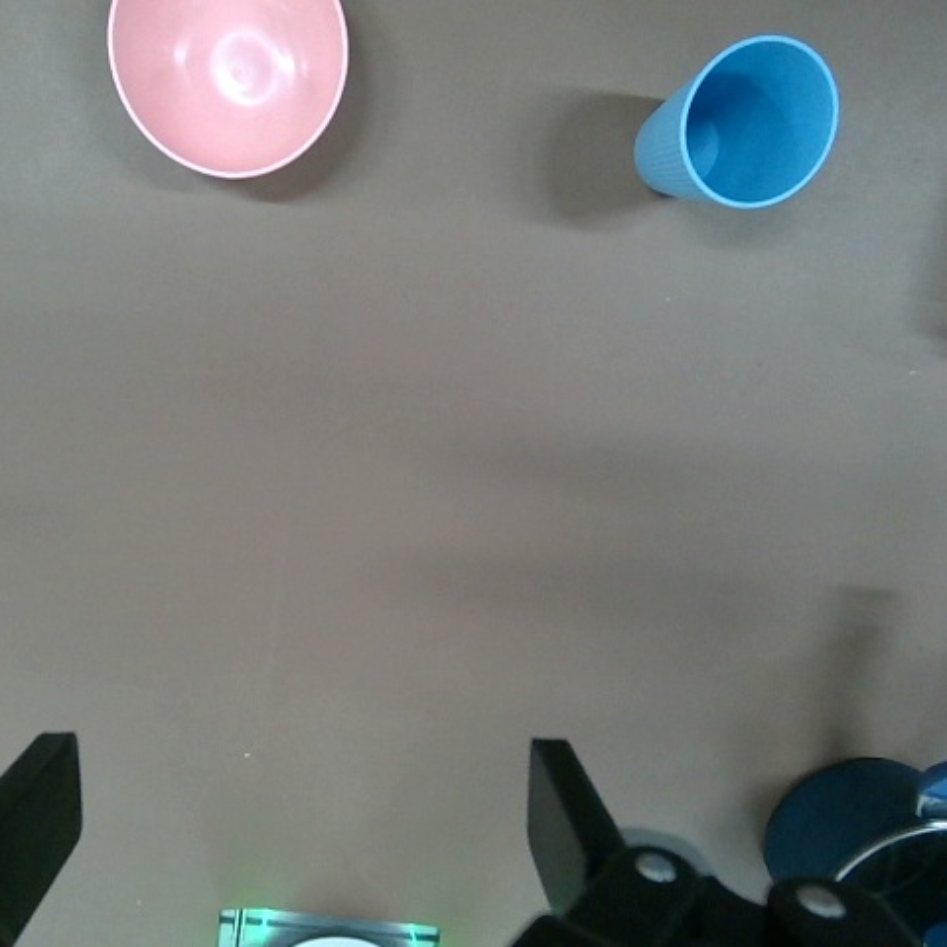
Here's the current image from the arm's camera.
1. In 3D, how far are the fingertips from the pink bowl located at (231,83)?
It's 43.3 cm.
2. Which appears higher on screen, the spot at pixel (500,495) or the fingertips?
In the picture, the spot at pixel (500,495) appears higher than the fingertips.
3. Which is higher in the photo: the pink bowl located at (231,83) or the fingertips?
In the photo, the pink bowl located at (231,83) appears higher than the fingertips.
